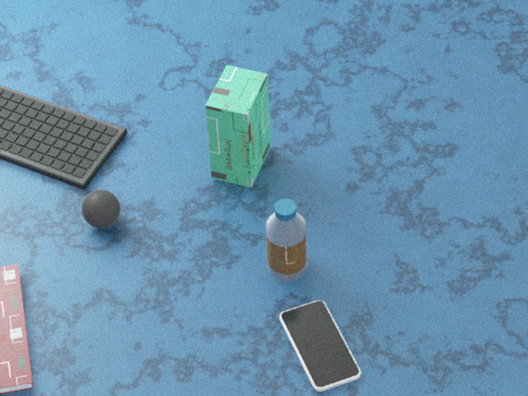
As the crow flies, the box near (238, 125) to the phone near (319, 346) is 0.35 meters.
The camera sees the ball near (101, 209) at a depth of 2.26 meters.
The direct distance between the ball near (101, 209) and the bottle near (286, 242) works out to 0.29 meters.
The estimated distance from pixel (256, 172) to pixel (44, 129) is 0.34 meters.
The depth of the box near (238, 125) is 2.25 meters.
In camera coordinates, the phone near (319, 346) has a depth of 2.14 meters.
Pixel (292, 88) and pixel (26, 136) are 0.42 meters apart.
